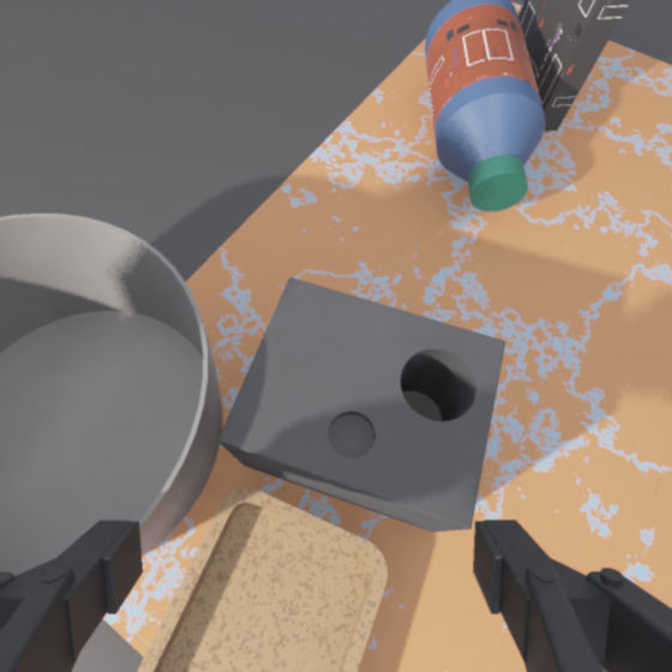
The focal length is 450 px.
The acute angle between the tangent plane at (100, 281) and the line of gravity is 8 degrees.
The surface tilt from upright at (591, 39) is 0 degrees.
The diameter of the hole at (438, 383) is 29 mm.
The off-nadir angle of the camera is 25 degrees.
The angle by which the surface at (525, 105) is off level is 39 degrees.
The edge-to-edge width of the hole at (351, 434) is 17 mm.
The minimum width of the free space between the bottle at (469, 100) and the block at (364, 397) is 98 mm.
